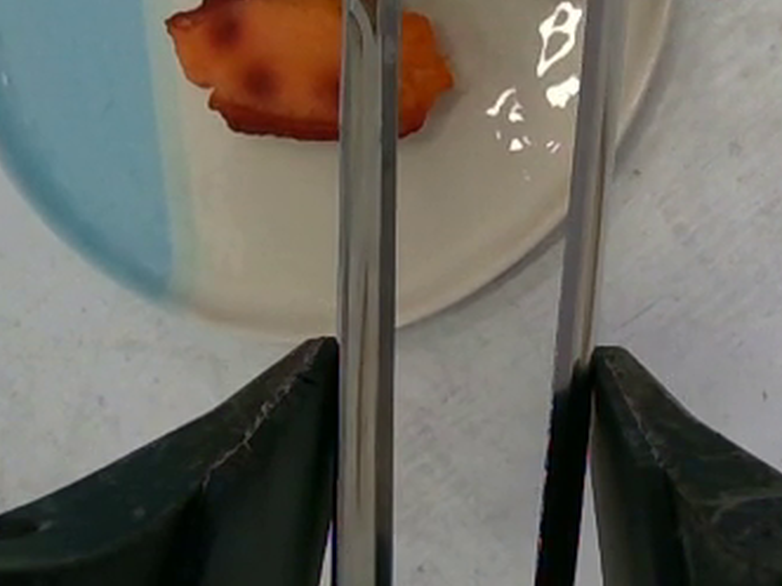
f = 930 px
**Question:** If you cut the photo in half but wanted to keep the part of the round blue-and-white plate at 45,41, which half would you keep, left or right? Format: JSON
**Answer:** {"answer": "left"}

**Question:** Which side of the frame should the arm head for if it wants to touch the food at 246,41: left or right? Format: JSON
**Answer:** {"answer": "left"}

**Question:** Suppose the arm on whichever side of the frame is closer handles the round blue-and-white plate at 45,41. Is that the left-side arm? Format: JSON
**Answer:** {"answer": "yes"}

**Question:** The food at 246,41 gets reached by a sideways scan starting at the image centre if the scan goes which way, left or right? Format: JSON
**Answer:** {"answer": "left"}

